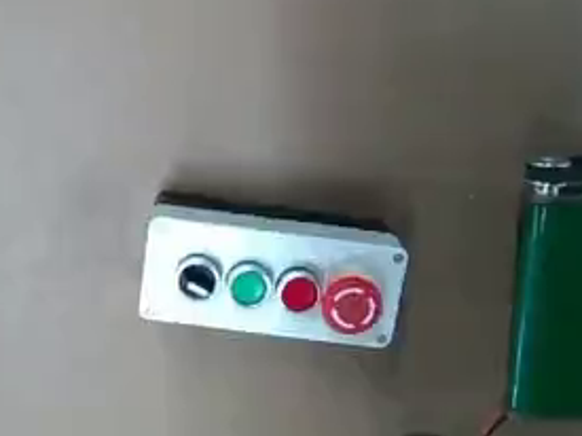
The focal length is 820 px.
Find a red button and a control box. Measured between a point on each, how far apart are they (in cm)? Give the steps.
Red button: pixel (350, 305), depth: about 52.0 cm
Control box: pixel (233, 269), depth: about 52.9 cm
Difference across the image: about 7.7 cm
Depth difference = 52.9 - 52.0 = 0.9 cm
Straight-line distance = sqrt(difference across the image^2 + depth difference^2) = sqrt(7.7^2 + 0.9^2) = 7.8 cm
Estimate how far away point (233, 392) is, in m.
0.629
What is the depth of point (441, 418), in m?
0.636
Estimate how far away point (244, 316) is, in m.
0.534
